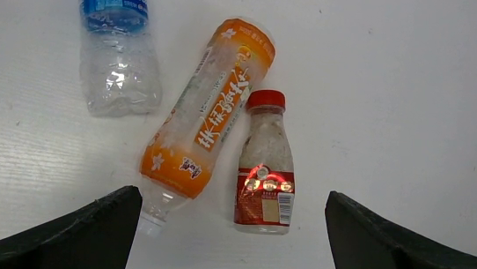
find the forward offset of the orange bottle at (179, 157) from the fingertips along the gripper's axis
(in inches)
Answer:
3.9 inches
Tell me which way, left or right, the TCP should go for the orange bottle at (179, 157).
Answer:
Left
